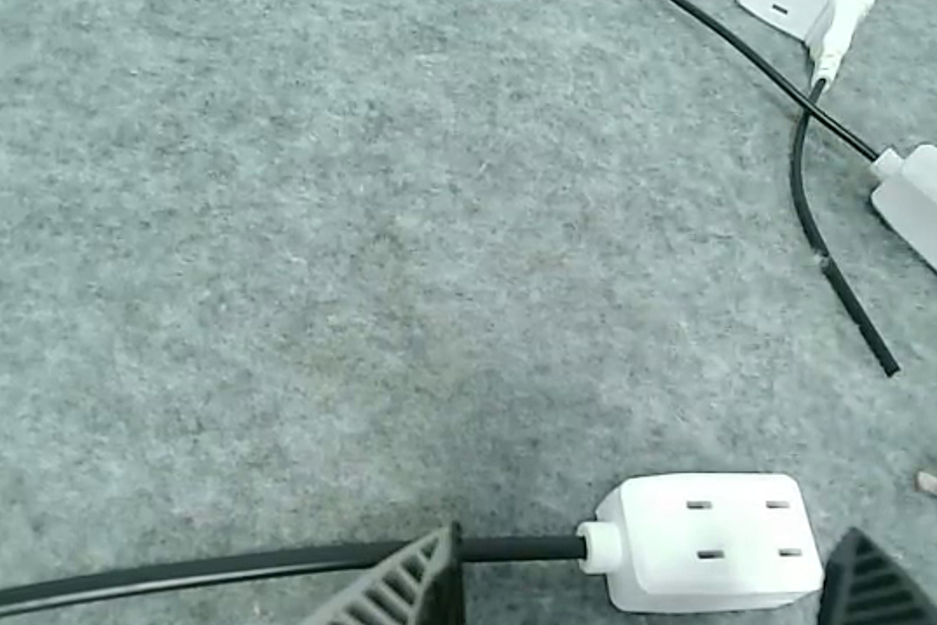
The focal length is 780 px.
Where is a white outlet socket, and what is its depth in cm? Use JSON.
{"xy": [707, 545], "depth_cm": 17.8}
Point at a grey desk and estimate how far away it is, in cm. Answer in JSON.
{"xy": [255, 252], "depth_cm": 19.9}
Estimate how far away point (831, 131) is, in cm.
30.2
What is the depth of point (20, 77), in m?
0.202
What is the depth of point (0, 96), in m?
0.198
